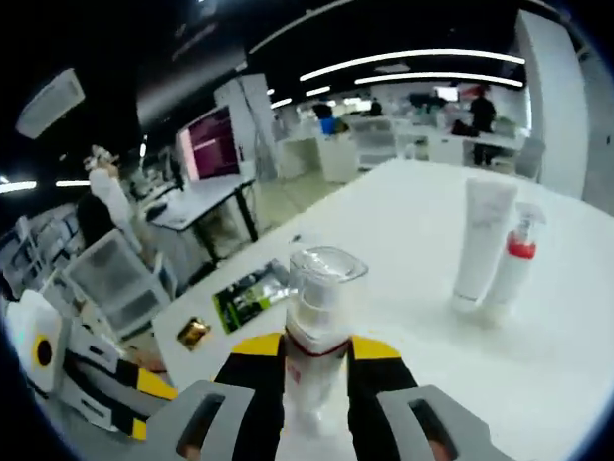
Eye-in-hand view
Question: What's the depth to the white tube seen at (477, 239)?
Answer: 6.7 inches

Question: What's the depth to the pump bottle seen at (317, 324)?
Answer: 3.2 inches

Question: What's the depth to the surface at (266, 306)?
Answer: 12.9 inches

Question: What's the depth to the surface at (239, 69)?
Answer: 14.0 inches

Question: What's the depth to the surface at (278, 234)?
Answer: 21.1 inches

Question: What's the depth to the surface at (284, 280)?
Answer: 14.8 inches

